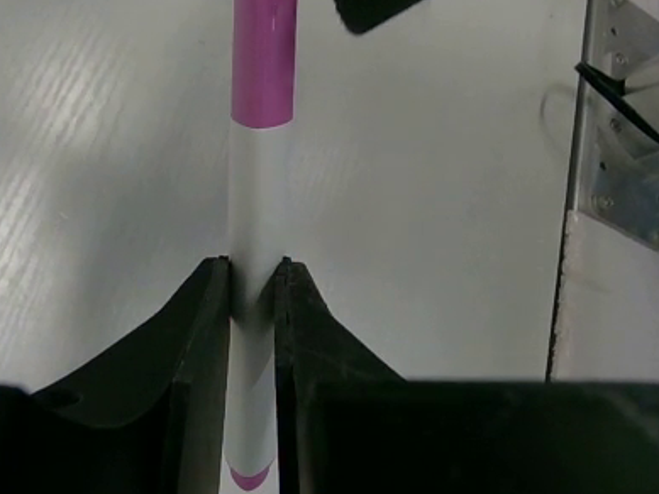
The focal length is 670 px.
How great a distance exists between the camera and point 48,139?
298 mm

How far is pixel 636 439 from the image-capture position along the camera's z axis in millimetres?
34

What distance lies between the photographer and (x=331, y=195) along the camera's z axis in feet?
1.21

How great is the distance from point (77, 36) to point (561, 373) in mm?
341

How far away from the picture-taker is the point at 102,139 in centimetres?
31.1

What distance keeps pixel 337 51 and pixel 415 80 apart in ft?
0.19

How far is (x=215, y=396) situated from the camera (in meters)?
0.12

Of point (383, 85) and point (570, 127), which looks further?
point (570, 127)

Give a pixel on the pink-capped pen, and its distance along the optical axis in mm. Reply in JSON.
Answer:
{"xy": [263, 44], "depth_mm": 122}

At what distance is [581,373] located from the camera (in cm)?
43.4

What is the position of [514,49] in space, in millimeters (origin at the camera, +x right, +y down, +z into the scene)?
(130, -140, 470)

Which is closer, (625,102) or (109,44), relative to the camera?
(109,44)

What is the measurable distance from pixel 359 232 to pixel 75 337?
162mm

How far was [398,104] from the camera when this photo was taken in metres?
0.41

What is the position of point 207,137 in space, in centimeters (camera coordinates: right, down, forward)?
(-6.4, -5.7, 33.9)

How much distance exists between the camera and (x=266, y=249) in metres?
0.14

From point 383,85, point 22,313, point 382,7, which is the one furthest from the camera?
point 383,85

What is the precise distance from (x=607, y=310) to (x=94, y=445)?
45.8cm
